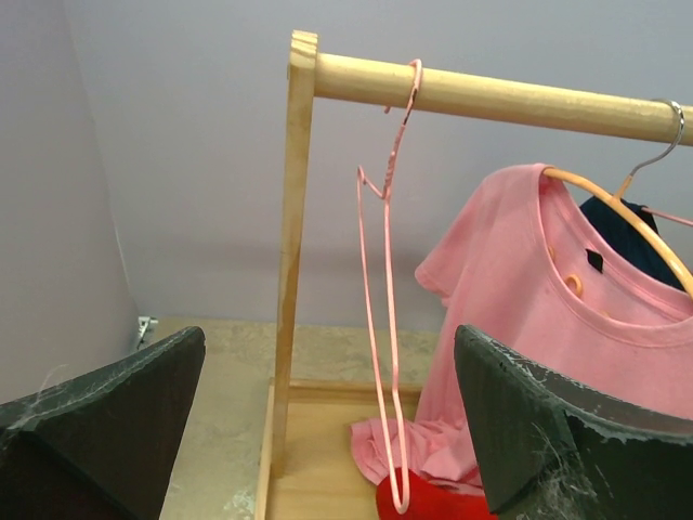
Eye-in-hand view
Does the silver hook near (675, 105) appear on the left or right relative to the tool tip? right
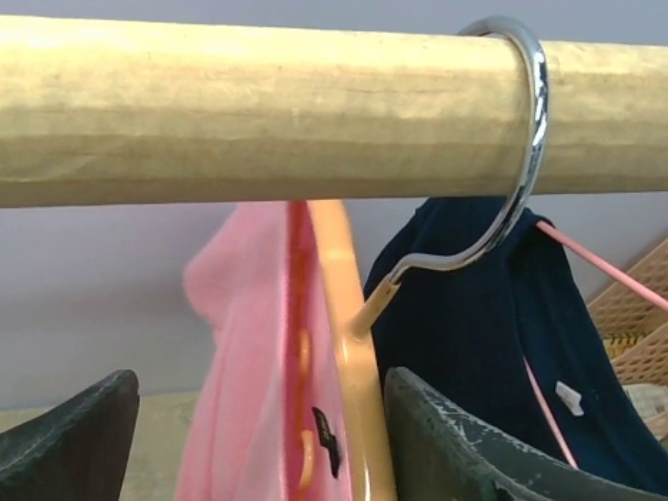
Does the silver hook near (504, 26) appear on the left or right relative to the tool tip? right
